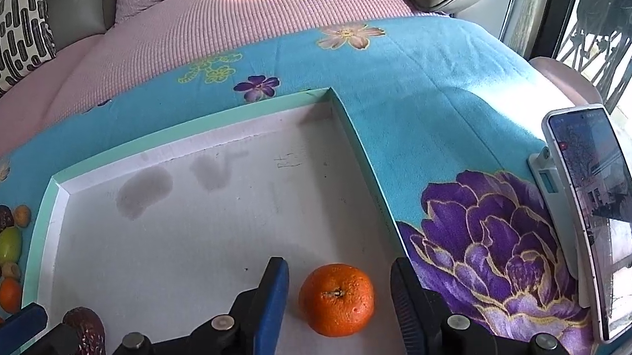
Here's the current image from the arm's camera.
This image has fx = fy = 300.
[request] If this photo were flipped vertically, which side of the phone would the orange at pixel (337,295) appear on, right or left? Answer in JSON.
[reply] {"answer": "left"}
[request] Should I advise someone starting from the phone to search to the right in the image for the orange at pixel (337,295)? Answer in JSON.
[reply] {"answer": "no"}
